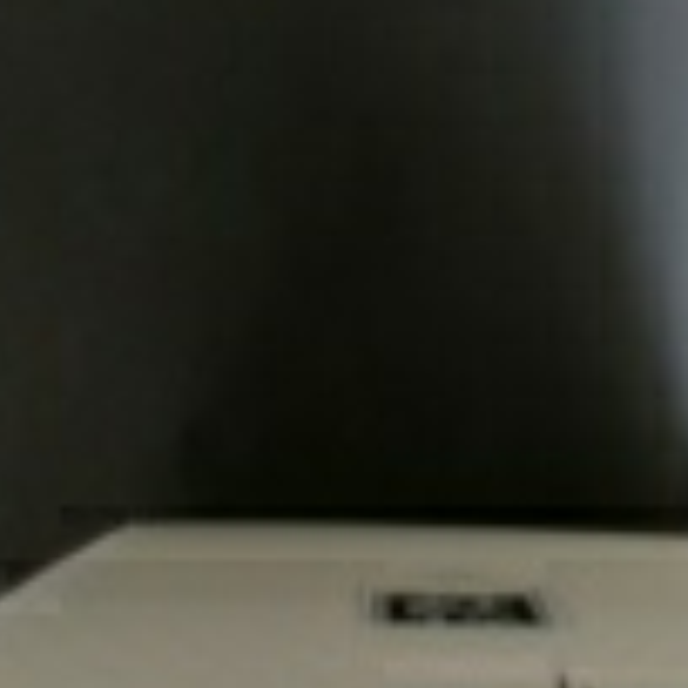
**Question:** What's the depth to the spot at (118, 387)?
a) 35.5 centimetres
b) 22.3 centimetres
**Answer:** b) 22.3 centimetres

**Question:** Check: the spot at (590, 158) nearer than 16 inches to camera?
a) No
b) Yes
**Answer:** b) Yes

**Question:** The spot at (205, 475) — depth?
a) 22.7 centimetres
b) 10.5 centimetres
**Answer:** a) 22.7 centimetres

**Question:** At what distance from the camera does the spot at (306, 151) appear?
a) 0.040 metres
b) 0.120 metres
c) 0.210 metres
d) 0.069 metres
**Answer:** c) 0.210 metres

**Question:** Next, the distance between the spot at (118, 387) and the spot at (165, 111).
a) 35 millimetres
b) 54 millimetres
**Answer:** a) 35 millimetres

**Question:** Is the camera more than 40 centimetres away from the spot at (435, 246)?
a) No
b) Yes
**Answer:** a) No

